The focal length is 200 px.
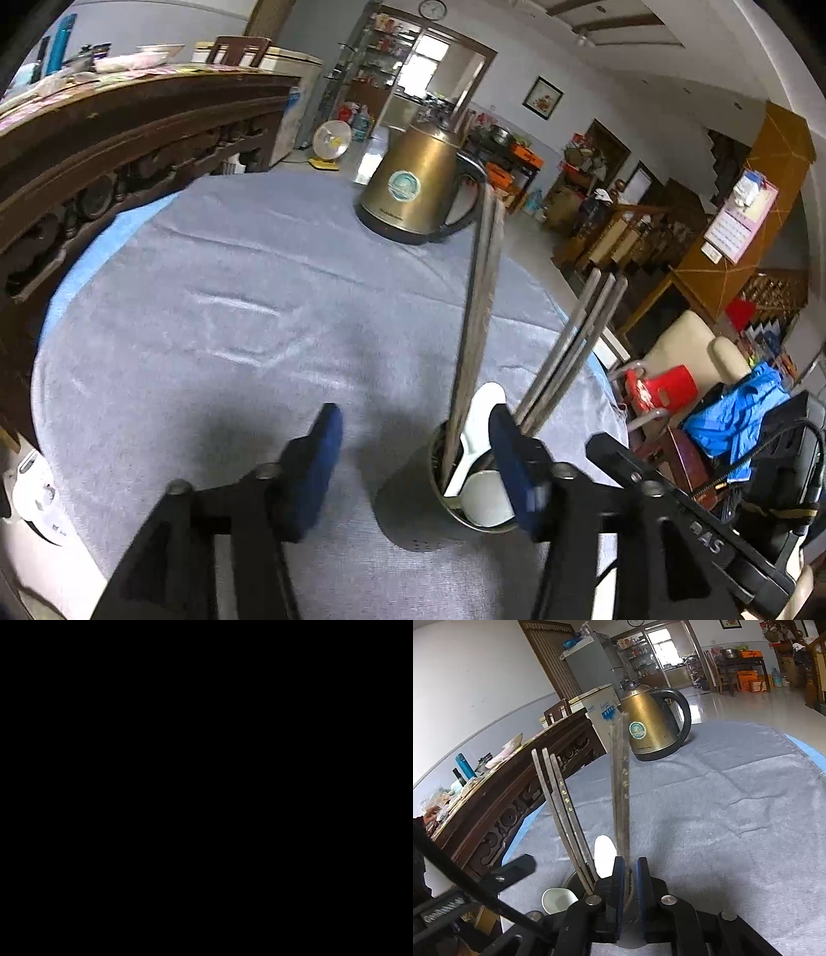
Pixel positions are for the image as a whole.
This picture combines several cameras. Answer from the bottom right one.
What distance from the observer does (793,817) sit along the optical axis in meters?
0.211

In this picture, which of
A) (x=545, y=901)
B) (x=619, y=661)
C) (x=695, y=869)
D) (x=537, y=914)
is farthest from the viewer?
(x=619, y=661)

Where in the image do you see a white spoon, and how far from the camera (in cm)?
(604,850), 18.5 cm

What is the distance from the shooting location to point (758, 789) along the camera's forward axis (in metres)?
0.293

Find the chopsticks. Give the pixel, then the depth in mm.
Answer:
(620, 794), 150 mm

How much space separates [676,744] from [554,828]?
16.20 inches

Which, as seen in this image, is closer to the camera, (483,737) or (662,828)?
(662,828)

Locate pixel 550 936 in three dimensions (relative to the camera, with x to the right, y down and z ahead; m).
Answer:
(-0.028, 0.056, 0.055)

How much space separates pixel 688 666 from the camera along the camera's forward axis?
155.05 inches

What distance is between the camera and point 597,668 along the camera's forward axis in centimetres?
258.6

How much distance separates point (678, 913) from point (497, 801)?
608 mm

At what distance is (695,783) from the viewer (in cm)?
38.9

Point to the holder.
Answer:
(574, 882)

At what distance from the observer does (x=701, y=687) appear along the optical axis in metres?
4.189

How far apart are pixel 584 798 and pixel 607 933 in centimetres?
49.2

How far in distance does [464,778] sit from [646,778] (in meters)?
1.175

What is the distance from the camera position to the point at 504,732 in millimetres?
1601

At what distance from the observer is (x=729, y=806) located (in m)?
0.296

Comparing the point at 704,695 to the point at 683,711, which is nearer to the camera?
the point at 683,711

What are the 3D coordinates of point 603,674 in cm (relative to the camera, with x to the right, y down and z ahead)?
(-25.2, -175.7, 263.3)
